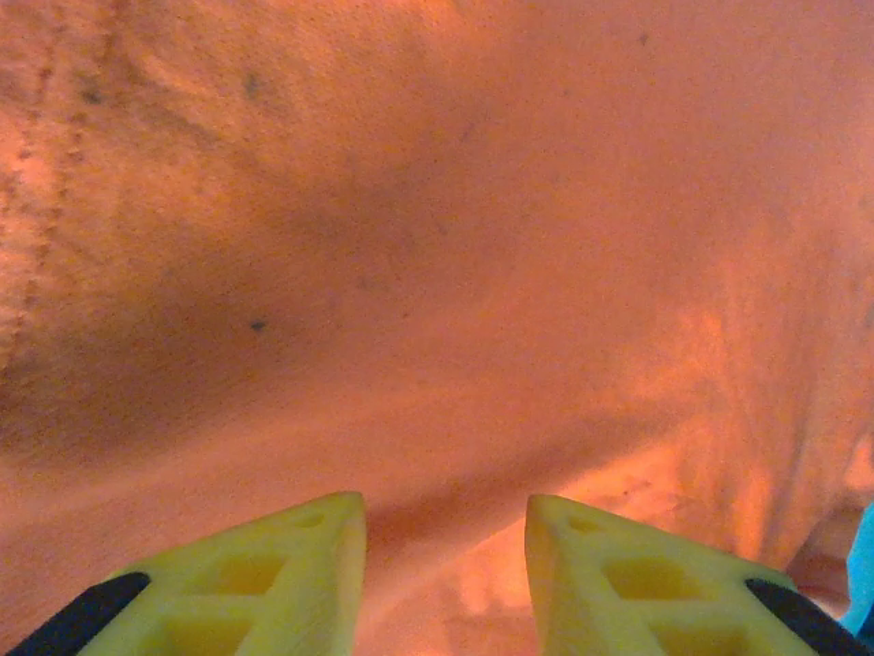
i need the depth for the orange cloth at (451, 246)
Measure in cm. 14.0cm
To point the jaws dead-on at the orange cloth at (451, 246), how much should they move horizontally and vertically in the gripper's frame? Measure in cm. 0.1cm to the right, 2.8cm up
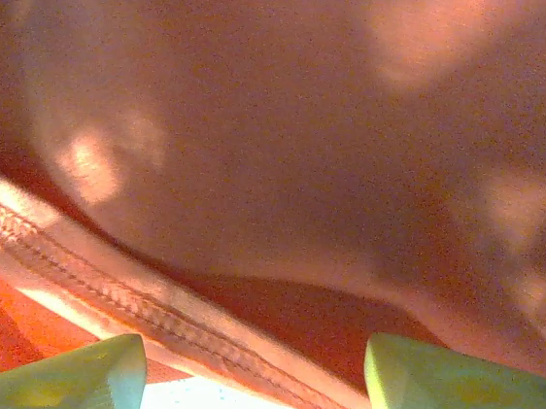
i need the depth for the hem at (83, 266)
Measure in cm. 10.6cm
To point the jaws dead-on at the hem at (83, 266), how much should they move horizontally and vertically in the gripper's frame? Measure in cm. 4.8cm to the left, 1.2cm up
